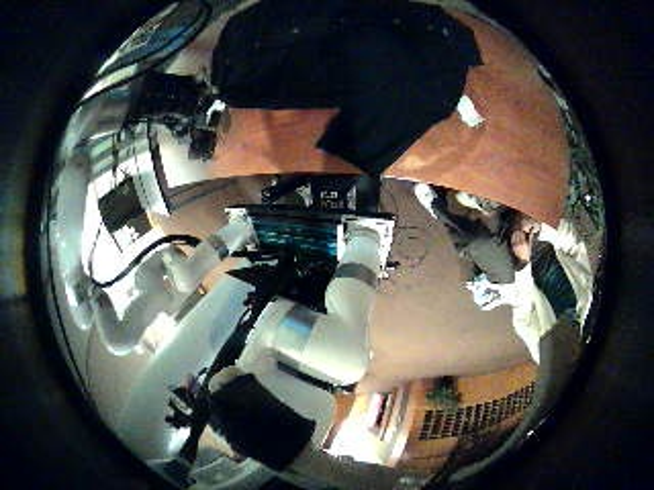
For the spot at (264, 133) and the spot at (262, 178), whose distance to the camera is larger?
spot at (262, 178)
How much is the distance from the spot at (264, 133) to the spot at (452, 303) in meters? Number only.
1.908
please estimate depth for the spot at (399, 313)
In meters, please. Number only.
1.533
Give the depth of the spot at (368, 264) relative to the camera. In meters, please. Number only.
0.301
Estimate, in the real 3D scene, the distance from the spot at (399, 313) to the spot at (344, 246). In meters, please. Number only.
1.597
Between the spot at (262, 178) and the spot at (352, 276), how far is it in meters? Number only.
1.330
